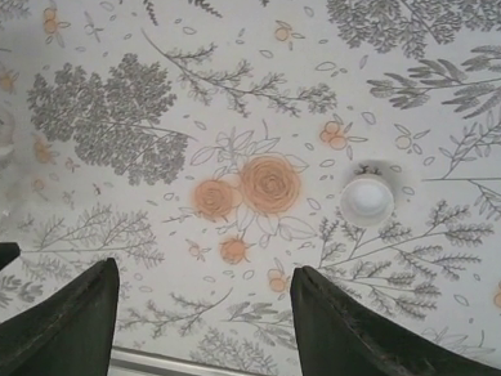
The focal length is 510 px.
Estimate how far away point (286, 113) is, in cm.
31.0
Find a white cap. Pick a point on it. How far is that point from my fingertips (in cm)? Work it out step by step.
Where the fingertips would meet: pixel (203, 273), depth: about 14.9 cm
White cap: pixel (368, 204), depth: about 29.9 cm
Forward = object depth - fingertip depth = 29.9 - 14.9 = 15.0 cm
Right of the fingertips: about 9.6 cm
Down from the fingertips: about -2.1 cm
Total distance = sqrt(forward^2 + right^2 + down^2) = sqrt(15.0^2 + 9.6^2 + (-2.1)^2) = 17.9 cm
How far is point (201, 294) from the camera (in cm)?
37.6
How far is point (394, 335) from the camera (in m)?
0.091
